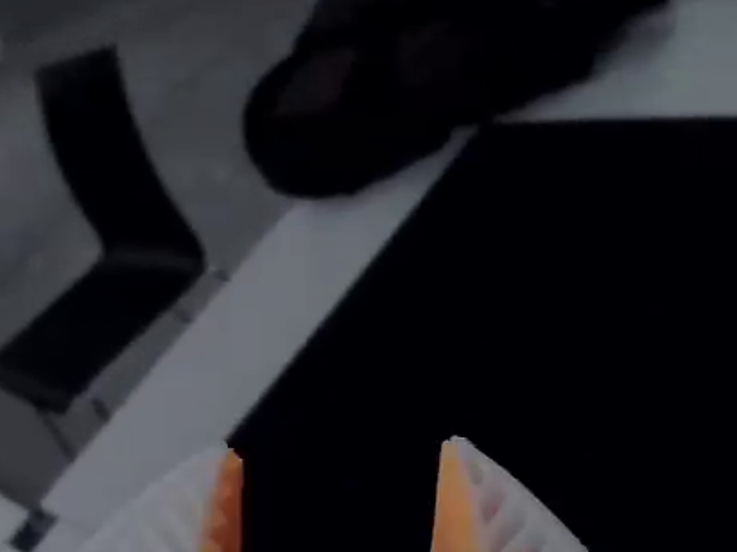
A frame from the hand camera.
Pixel <38, 291> is it farther from camera than pixel <182, 115>? Reply YES or NO. Answer: NO
How far is pixel <212, 181> to pixel <182, 115>? Answer: They're about 0.87m apart.
So how far away from us is pixel <226, 194> in this picture? Answer: The depth is 3.37m.
What distance separates pixel <43, 214> from the camera? Answer: Looks like 4.19m.
Please compare pixel <703, 25> and pixel <51, 43> and say which is nearer to the camera. Answer: Pixel <703, 25> is closest.
What's the z-distance of pixel <212, 181> from the camera? Answer: The depth is 3.51m.
